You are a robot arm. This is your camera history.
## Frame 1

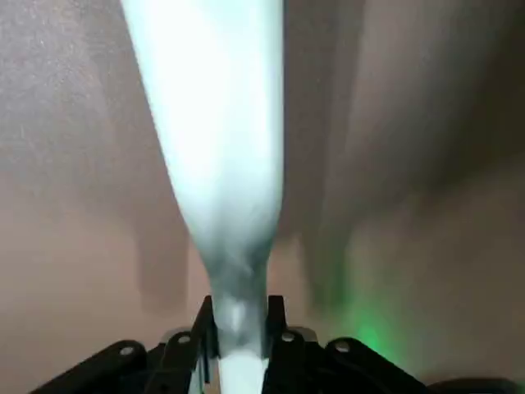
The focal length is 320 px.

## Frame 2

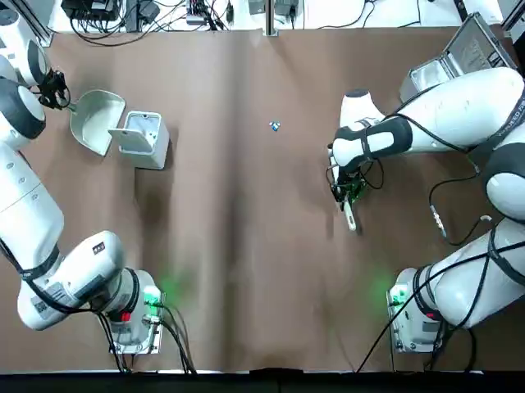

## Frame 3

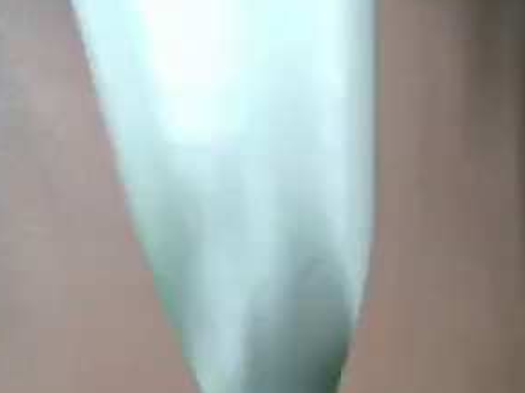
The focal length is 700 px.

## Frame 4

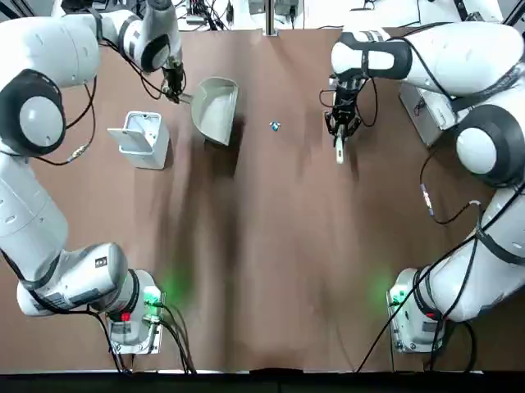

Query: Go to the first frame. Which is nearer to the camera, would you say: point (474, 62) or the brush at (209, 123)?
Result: the brush at (209, 123)
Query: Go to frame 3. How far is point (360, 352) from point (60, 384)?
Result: 13.7 cm
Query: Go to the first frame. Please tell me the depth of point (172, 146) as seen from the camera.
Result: 9.5 cm
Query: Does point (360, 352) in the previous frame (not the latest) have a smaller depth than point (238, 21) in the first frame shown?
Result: no
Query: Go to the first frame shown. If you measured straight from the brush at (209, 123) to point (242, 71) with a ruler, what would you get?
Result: 1.7 cm
